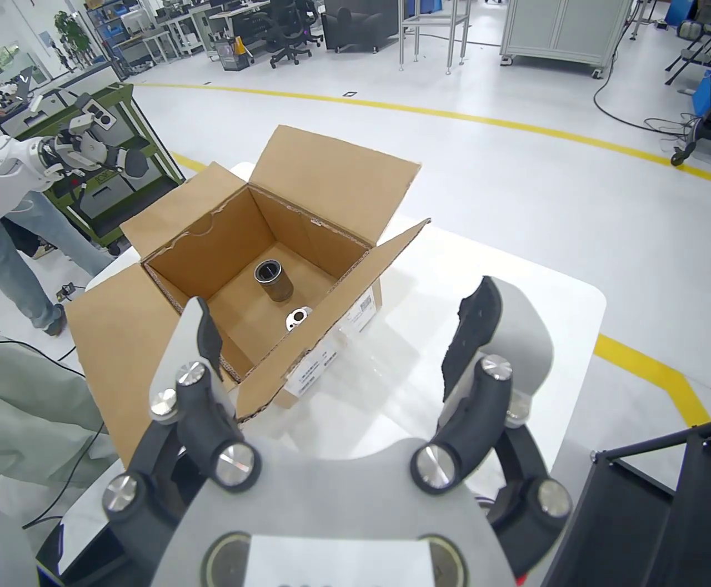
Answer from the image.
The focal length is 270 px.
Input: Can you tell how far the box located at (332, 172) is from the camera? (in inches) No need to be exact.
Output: 16 inches.
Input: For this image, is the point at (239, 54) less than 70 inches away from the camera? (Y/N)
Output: N.
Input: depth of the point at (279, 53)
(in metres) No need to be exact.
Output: 3.45 metres.
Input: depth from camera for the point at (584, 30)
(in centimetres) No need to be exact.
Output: 196 centimetres.
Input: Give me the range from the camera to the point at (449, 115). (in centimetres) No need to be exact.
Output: 210 centimetres.
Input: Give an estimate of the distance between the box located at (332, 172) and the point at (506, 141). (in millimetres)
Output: 1989 millimetres.
